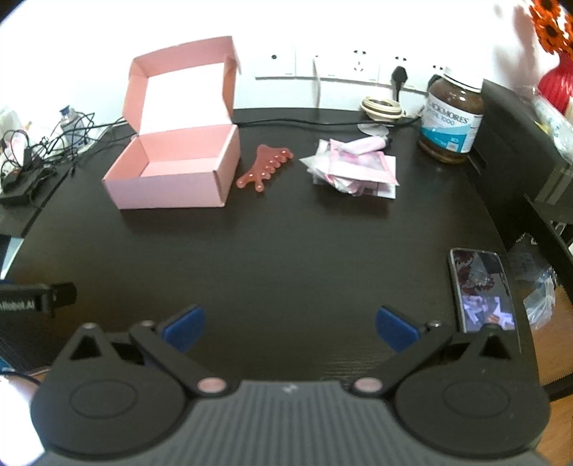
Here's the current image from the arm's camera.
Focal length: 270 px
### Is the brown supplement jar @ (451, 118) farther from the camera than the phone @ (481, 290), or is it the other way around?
the brown supplement jar

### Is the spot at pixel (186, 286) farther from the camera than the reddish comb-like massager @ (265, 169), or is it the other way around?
the reddish comb-like massager @ (265, 169)

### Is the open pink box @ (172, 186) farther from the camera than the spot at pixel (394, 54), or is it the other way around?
the spot at pixel (394, 54)

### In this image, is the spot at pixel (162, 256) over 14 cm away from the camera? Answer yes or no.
yes

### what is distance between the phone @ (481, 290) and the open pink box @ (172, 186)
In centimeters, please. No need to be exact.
38 cm

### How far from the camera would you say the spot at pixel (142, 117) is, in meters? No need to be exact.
0.35 m

